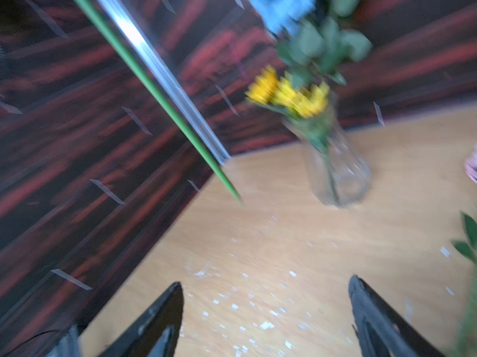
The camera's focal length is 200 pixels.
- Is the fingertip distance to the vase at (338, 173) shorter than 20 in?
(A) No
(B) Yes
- (B) Yes
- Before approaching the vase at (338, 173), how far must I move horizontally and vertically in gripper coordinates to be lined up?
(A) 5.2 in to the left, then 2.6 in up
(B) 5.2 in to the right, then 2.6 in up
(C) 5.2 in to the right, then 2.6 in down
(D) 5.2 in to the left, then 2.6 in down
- (C) 5.2 in to the right, then 2.6 in down
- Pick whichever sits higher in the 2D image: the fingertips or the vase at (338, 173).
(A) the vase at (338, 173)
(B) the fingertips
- (A) the vase at (338, 173)
